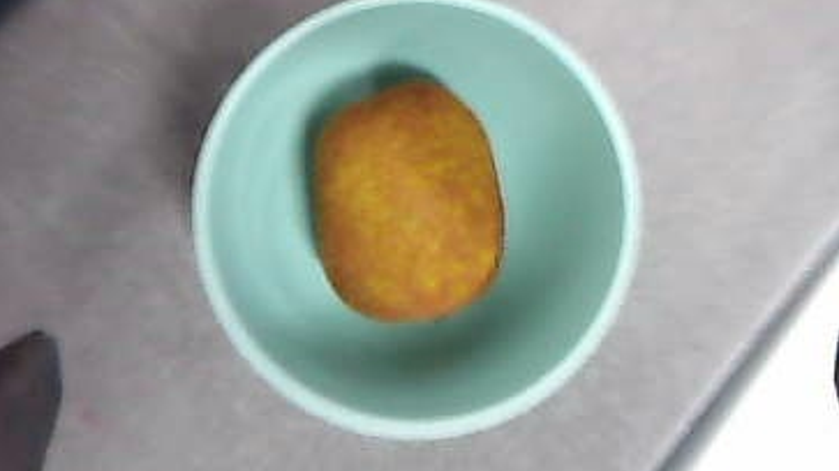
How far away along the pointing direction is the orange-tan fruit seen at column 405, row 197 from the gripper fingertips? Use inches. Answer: 6.5 inches.
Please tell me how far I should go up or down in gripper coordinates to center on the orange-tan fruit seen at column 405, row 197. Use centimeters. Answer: Down by 5.8 centimeters.
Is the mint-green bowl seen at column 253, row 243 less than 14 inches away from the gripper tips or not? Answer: Yep.
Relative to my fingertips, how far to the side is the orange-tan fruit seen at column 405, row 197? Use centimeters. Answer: Left by 1.4 centimeters.
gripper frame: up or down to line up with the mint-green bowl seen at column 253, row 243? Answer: Down.
